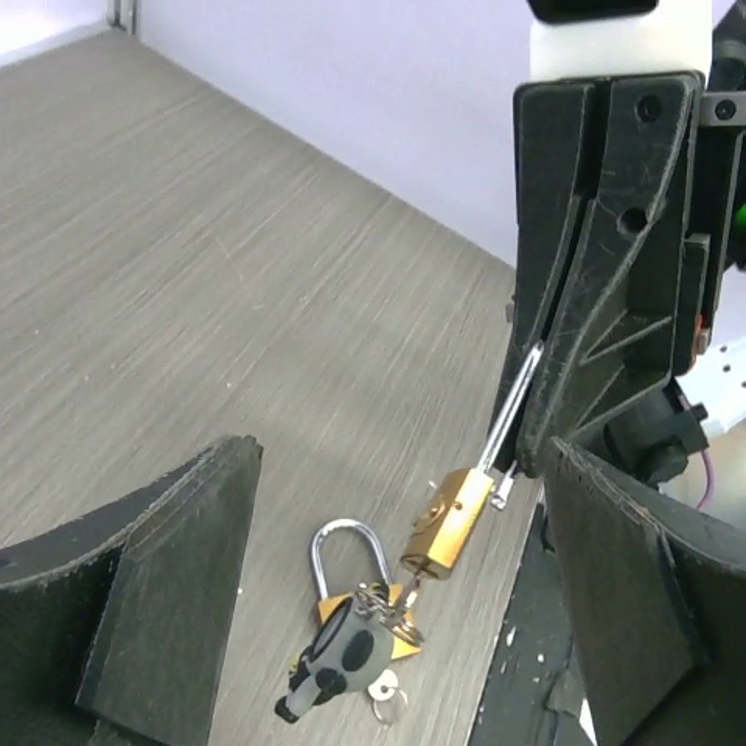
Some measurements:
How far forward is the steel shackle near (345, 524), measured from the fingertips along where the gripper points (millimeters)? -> 134 mm
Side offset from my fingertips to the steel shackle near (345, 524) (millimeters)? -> left by 49 mm
